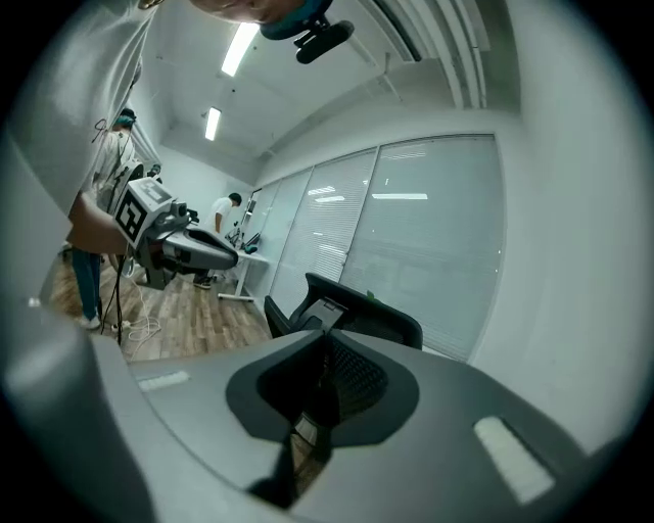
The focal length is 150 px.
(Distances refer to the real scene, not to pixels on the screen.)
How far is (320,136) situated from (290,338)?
3.565 meters

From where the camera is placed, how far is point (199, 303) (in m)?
1.898

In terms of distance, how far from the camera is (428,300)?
0.973m

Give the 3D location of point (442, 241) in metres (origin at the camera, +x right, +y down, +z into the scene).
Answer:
(0.833, -0.116, 0.992)

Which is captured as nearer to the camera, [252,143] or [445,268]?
[445,268]

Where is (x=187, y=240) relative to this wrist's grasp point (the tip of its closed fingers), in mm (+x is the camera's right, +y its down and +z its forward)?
(-204, -78, 74)

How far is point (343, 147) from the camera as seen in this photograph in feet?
6.716

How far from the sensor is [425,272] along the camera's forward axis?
103.3cm

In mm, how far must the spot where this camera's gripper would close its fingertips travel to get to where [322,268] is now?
1610

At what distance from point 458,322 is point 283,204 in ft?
9.733

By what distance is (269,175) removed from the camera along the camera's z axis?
3792 millimetres

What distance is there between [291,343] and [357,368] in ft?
0.135

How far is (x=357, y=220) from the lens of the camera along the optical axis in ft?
5.149

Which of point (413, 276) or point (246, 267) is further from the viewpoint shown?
point (246, 267)

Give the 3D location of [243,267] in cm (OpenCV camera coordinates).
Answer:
(-148.2, 16.9, 244.8)

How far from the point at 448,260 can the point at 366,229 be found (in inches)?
30.53

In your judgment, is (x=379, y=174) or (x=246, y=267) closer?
(x=379, y=174)

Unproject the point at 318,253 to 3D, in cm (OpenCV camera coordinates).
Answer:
(-14.0, -4.1, 182.1)

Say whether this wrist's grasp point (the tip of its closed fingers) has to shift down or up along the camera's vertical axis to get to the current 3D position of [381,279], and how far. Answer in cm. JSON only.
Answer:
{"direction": "down", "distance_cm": 13.2}

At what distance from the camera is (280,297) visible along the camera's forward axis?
2078mm

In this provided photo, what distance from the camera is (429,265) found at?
1.025 meters

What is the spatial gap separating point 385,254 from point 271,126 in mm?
3673

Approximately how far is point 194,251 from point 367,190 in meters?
1.680

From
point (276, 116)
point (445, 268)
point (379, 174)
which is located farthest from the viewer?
point (276, 116)

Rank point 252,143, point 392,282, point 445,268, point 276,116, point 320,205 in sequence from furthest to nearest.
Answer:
point 252,143
point 276,116
point 320,205
point 392,282
point 445,268

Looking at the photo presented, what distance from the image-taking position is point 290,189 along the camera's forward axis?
8.958 ft

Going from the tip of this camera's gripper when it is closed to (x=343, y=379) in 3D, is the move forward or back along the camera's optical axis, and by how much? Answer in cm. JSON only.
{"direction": "back", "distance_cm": 2.9}
